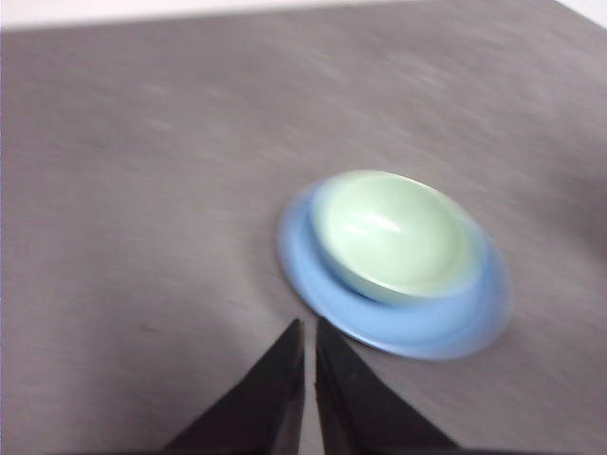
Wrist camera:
check: width of the green bowl near (393,236) < 300 millimeters? Answer: Yes.
What distance separates the green bowl near (393,236) from the camera? Tell me briefly. Answer: Around 448 millimeters.
